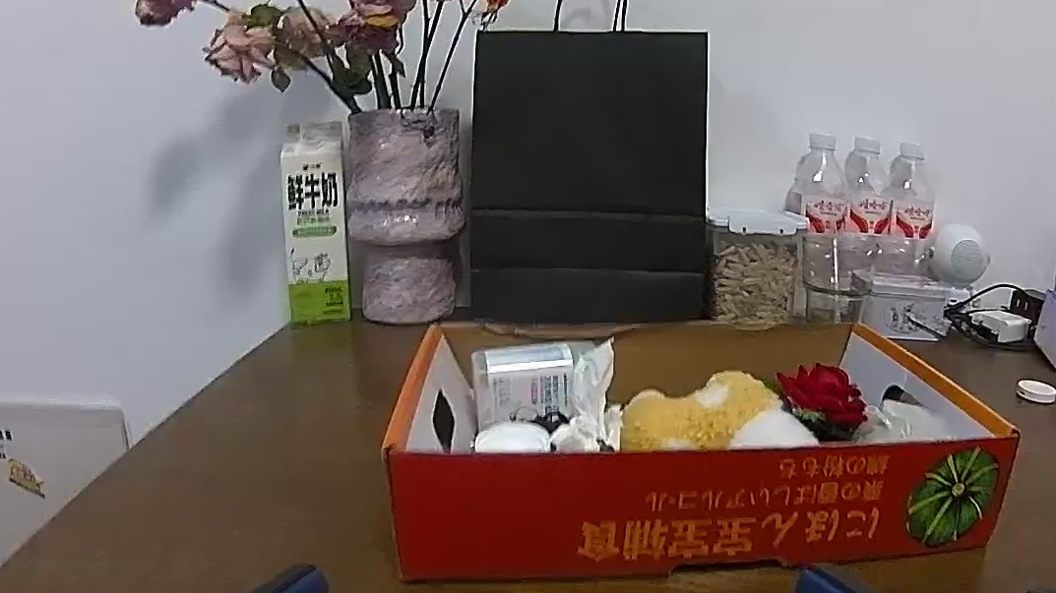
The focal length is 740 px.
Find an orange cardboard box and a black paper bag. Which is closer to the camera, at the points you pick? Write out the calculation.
Orange cardboard box: at (698, 518), depth ≈ 34.3 cm
Black paper bag: at (590, 174), depth ≈ 76.9 cm
Compare the depths: 34.3 < 76.9
Answer: orange cardboard box
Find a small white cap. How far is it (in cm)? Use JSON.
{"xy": [1037, 392], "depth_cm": 59.3}
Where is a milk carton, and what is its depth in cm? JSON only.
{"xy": [316, 223], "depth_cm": 80.2}
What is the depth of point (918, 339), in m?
0.785
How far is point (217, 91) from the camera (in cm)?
84.2
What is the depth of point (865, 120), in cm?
83.4
